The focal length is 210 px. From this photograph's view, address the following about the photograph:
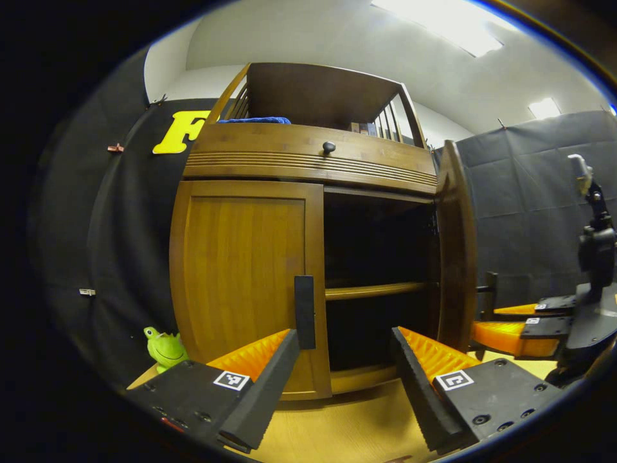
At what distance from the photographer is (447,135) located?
1665mm

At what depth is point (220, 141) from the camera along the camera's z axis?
368 millimetres

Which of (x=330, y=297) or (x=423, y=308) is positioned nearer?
(x=330, y=297)

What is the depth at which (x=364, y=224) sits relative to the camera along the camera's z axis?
30.04 inches

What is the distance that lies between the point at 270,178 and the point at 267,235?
121 millimetres

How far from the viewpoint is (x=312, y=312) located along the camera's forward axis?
302 millimetres

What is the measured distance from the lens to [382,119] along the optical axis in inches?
30.82

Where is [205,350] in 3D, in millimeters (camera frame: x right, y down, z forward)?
(-207, 247, 293)

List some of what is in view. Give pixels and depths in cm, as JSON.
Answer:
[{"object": "brown wooden shoe cabinet", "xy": [241, 277], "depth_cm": 33.1}]

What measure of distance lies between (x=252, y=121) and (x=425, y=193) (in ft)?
1.53

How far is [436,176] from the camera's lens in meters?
0.42

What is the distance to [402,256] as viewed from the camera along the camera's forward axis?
55.9 centimetres

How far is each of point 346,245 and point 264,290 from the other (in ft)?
1.54

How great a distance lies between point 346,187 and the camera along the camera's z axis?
0.40 m

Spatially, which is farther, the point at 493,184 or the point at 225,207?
the point at 493,184

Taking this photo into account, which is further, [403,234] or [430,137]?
[430,137]

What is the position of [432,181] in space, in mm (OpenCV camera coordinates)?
(291, -139, 415)

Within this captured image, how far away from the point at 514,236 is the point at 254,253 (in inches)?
47.99
